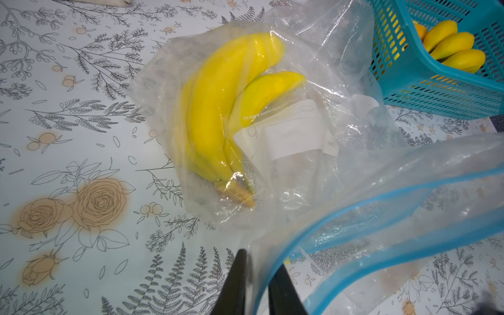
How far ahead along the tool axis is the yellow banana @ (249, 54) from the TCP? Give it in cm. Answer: 12.9 centimetres
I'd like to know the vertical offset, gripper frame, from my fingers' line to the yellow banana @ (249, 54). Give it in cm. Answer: 9.3 centimetres up
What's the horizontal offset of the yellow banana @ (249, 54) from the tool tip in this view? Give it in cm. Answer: 0.5 centimetres to the left
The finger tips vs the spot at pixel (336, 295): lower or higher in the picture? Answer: higher
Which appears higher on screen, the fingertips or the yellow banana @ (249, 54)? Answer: the yellow banana @ (249, 54)
